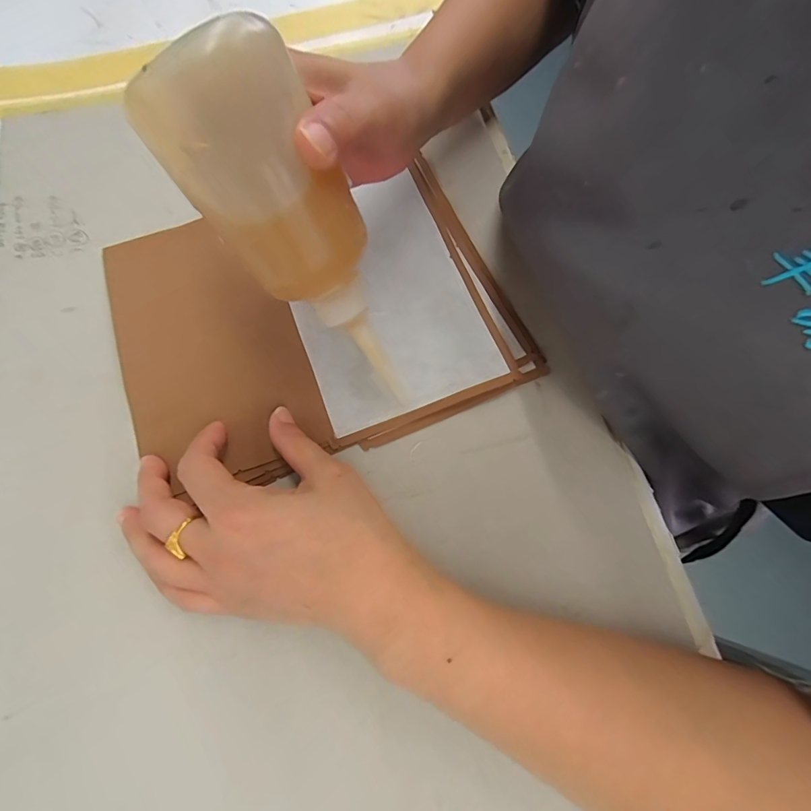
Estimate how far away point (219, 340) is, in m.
0.268
